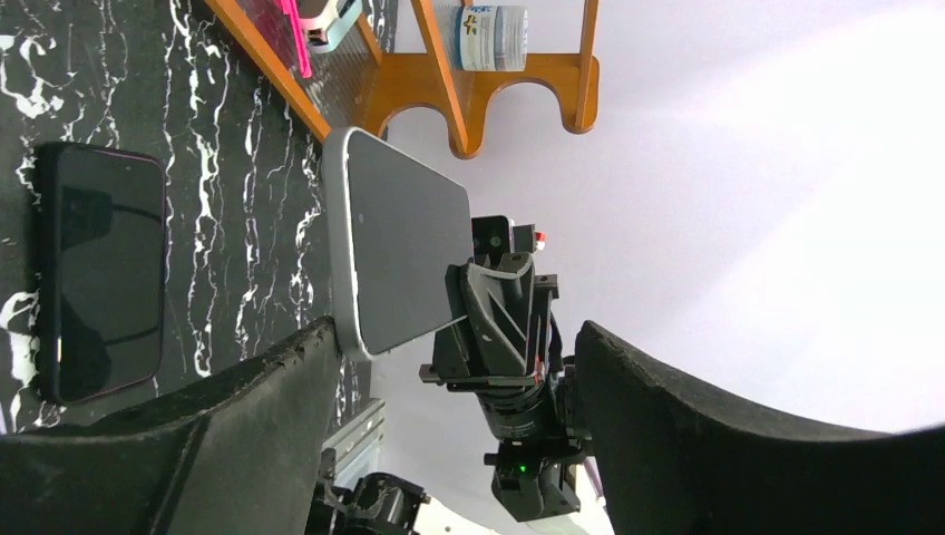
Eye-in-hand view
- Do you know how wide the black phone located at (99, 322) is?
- 73 millimeters
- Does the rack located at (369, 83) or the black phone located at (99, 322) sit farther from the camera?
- the rack
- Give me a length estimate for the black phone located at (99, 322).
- 148 millimeters
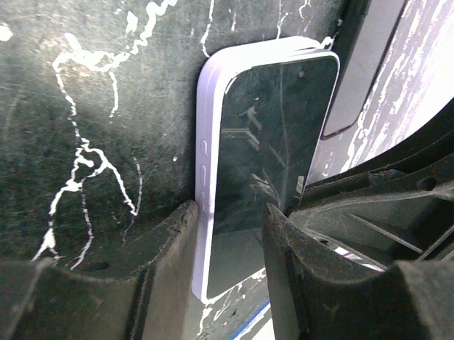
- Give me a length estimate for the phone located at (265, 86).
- 138 millimeters
